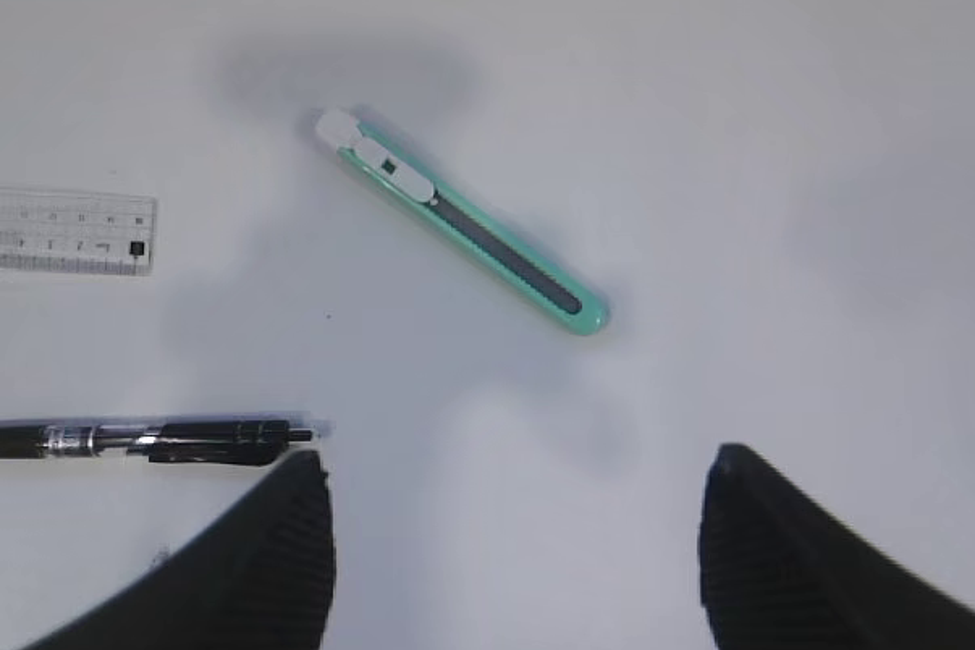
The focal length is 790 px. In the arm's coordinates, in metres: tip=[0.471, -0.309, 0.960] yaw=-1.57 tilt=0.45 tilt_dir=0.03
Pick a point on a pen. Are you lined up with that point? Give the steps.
Pen: pixel (235, 440)
Where the gripper would land: (510, 385)
Error right in the picture: about -0.096 m
Error up in the picture: about -0.017 m
Picture right, in the arm's axes = (cos(yaw), sin(yaw)) = (cos(-1.57), sin(-1.57)) = (0.001, -1.000)
Picture up, in the arm's axes = (-sin(yaw), cos(yaw)) = (1.000, 0.001)
Move = error right * picture right + error up * picture up = -0.096 * (0.001, -1.000) + (-0.017) * (1.000, 0.001) = (-0.017, 0.096) m
New position = tip + move = (0.471, -0.309) + (-0.017, 0.096) = (0.454, -0.213) m
Distance to move = sqrt((-0.017)^2 + 0.096^2) = 0.097 m
Lined up (within 0.02 m)? 0.097 >= 0.02, so no
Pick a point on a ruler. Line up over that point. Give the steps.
Ruler: pixel (88, 233)
Where the gripper would land: (510, 385)
Error right in the picture: about -0.157 m
Error up in the picture: about 0.058 m
Picture right, in the arm's axes = (cos(yaw), sin(yaw)) = (cos(-1.57), sin(-1.57)) = (0.001, -1.000)
Picture up, in the arm's axes = (-sin(yaw), cos(yaw)) = (1.000, 0.001)
Move = error right * picture right + error up * picture up = -0.157 * (0.001, -1.000) + 0.058 * (1.000, 0.001) = (0.058, 0.157) m
New position = tip + move = (0.471, -0.309) + (0.058, 0.157) = (0.529, -0.152) m
Distance to move = sqrt(0.058^2 + 0.157^2) = 0.167 m
Already lined up (within 0.02 m)? 0.167 >= 0.02, so no
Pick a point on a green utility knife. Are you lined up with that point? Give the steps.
Green utility knife: pixel (364, 147)
Where the gripper would land: (510, 385)
Error right in the picture: about -0.053 m
Error up in the picture: about 0.088 m
Picture right, in the arm's axes = (cos(yaw), sin(yaw)) = (cos(-1.57), sin(-1.57)) = (0.001, -1.000)
Picture up, in the arm's axes = (-sin(yaw), cos(yaw)) = (1.000, 0.001)
Move = error right * picture right + error up * picture up = -0.053 * (0.001, -1.000) + 0.088 * (1.000, 0.001) = (0.088, 0.053) m
New position = tip + move = (0.471, -0.309) + (0.088, 0.053) = (0.559, -0.256) m
Distance to move = sqrt(0.088^2 + 0.053^2) = 0.103 m
Lined up (within 0.02 m)? 0.103 >= 0.02, so no
